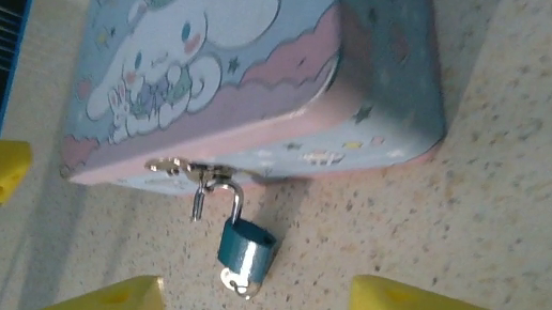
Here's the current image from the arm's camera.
With image rows numbered from the top starting at zero, is the row number of the small hasp at (186, 169) smaller than that of the silvery stub at (240, 283)?
Answer: Yes.
With scissors working down from the picture's top, which of the padlock at (246, 249) or the small hasp at (186, 169) do they reach first?
Answer: The small hasp.
